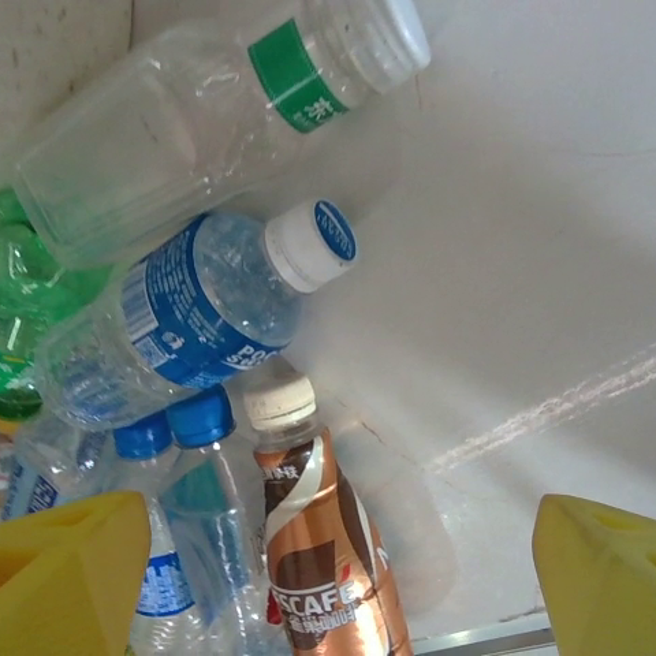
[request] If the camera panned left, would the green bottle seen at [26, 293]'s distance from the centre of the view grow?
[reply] no
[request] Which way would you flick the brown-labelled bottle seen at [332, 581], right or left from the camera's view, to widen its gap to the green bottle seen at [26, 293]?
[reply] right
